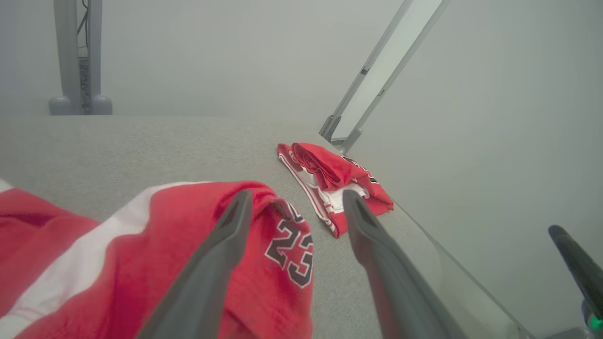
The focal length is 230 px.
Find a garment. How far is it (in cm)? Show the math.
Pixel: (327, 173)
Endpoints: (308, 196), (356, 162)
Size in pixels = sqrt((356 - 308)**2 + (196 - 162)**2) = 59 px
Real size ~ 9.6 cm
Distance from the camera = focal length * real size / size in pixels = 230 * 9.6 / 59 = 37.4 cm
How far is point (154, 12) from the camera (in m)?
0.474
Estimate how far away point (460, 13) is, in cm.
84.0
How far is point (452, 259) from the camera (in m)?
0.976
